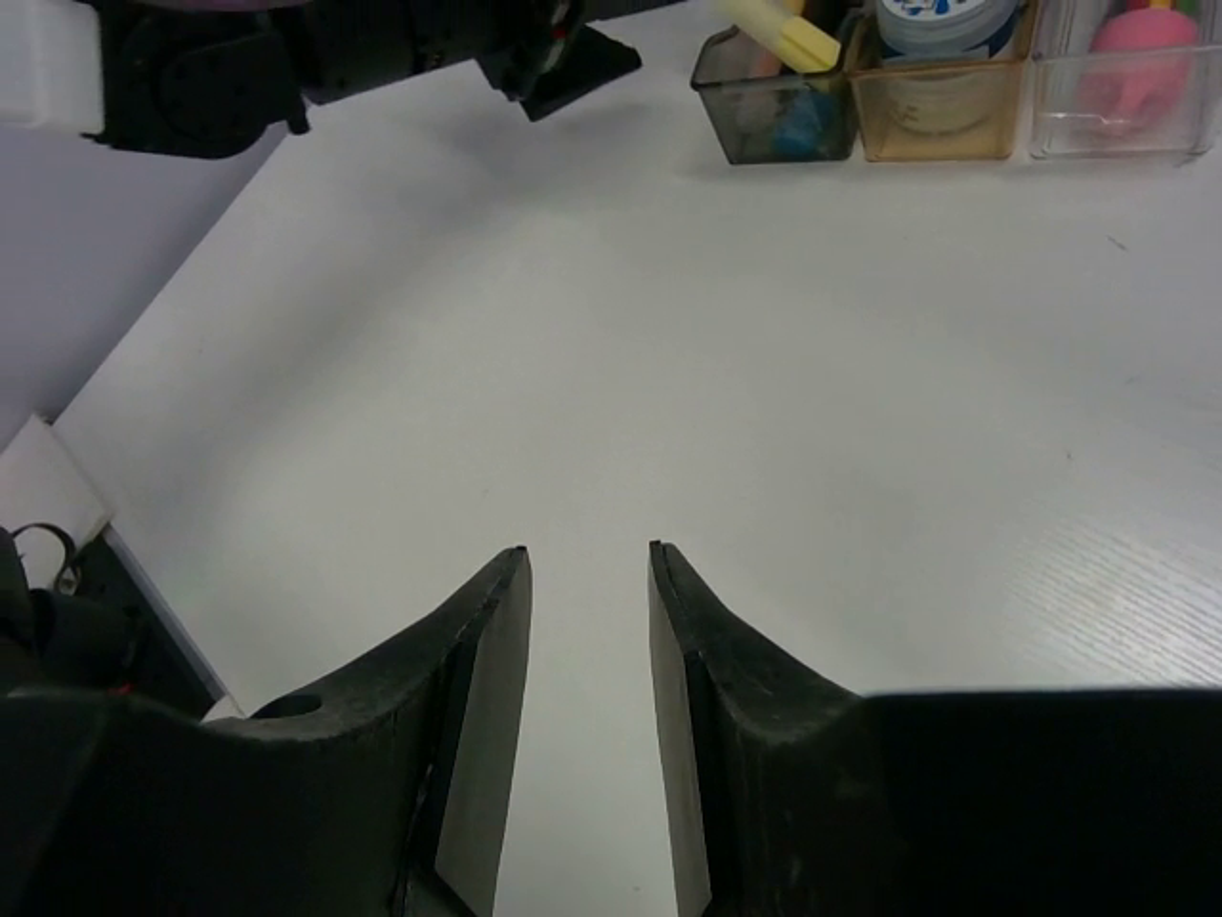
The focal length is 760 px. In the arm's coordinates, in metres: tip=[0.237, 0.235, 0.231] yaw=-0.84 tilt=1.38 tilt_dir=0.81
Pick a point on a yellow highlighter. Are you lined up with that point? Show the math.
Yellow highlighter: at (799, 42)
Spot straight below the gripper: (797, 723)
Gap right in the image ≈ 0.057 m
Gap up in the image ≈ 0.339 m
Image right, in the arm's axes = (cos(yaw), sin(yaw)) = (cos(-0.84), sin(-0.84)) = (0.667, -0.745)
Image up, in the arm's axes = (-sin(yaw), cos(yaw)) = (0.745, 0.667)
Move = gap right * image right + gap up * image up = 0.057 * (0.667, -0.745) + 0.339 * (0.745, 0.667) = (0.291, 0.184) m
New position = tip + move = (0.237, 0.235) + (0.291, 0.184) = (0.528, 0.419) m
Length of the move = sqrt(0.291^2 + 0.184^2) = 0.344 m
Lined up (within 0.02 m)? 0.344 >= 0.02, so no
